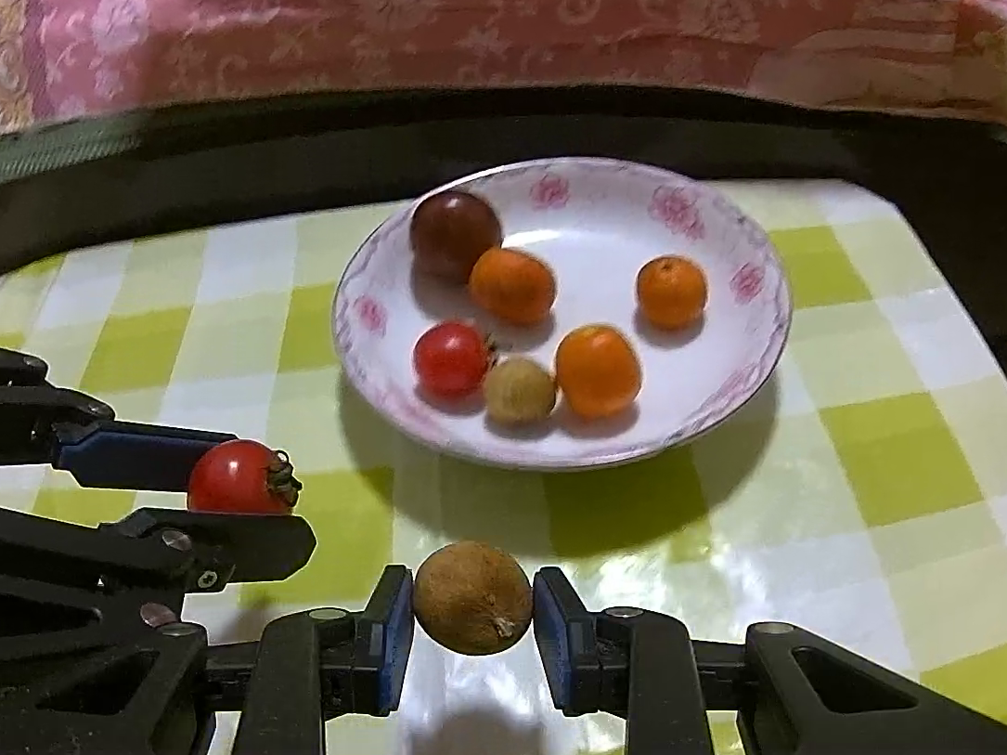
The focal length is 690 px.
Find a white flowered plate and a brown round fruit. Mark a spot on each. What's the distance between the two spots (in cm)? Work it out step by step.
White flowered plate: pixel (730, 232), depth: about 28.4 cm
Brown round fruit: pixel (472, 599), depth: about 13.5 cm
Offset across the image: about 16.4 cm
Depth offset = 28.4 - 13.5 = 14.9 cm
Distance = sqrt(offset across the image^2 + depth offset^2) = sqrt(16.4^2 + 14.9^2) = 22.2 cm
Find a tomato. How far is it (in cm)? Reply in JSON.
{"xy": [238, 475], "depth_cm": 17.0}
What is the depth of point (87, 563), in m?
0.112
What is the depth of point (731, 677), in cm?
8.8
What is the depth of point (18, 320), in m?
0.351
